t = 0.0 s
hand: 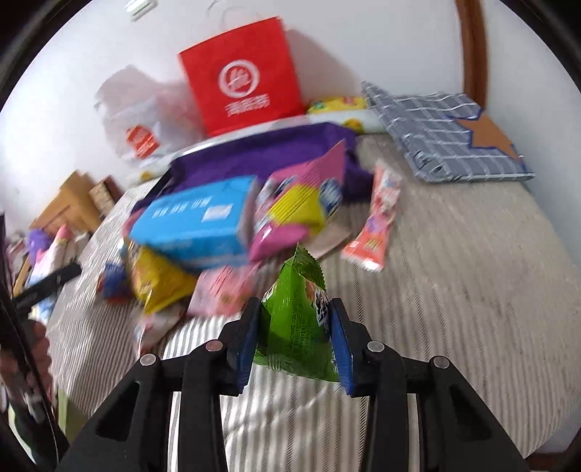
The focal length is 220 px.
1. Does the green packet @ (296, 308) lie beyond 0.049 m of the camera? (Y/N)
Y.
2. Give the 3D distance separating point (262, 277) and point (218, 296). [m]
Roughly 0.052 m in a straight line.
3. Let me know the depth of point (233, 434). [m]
Around 0.114 m.
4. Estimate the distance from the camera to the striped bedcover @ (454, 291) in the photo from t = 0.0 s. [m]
Its depth is about 0.151 m.
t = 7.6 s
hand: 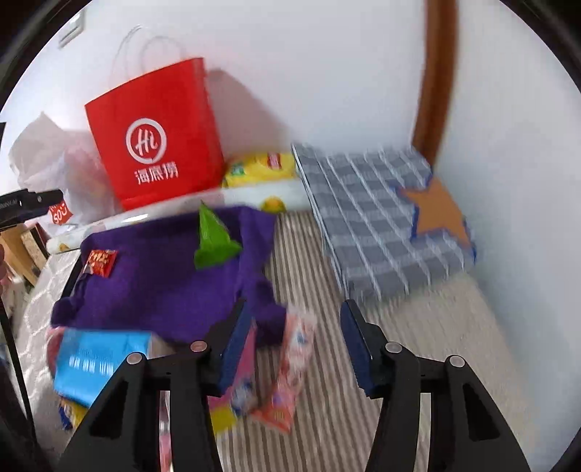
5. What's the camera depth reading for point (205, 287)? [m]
Roughly 0.263 m from the viewpoint.
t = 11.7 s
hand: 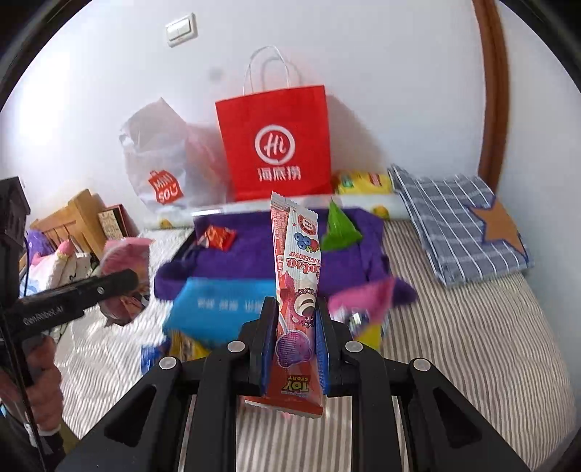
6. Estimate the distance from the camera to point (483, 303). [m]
Close to 0.236 m.
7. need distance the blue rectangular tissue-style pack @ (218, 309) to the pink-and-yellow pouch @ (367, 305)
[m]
About 0.150 m apart.
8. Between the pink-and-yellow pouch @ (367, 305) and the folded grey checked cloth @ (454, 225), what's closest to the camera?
Looks like the pink-and-yellow pouch.
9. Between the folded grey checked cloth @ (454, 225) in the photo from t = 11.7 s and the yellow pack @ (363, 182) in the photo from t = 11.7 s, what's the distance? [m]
Estimated: 0.231 m.
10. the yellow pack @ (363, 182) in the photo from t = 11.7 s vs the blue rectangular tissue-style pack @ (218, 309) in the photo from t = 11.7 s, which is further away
I think the yellow pack.
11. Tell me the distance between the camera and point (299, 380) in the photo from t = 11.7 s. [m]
0.086 m or so.
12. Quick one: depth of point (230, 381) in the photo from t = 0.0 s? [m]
Around 0.064 m.
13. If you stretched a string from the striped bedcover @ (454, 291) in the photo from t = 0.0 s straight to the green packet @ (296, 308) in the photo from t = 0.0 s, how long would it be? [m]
They're about 0.146 m apart.
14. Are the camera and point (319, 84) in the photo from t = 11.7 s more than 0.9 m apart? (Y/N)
N.
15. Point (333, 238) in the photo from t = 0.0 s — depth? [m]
0.219 m.
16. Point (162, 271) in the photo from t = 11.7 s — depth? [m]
The depth is 0.315 m.
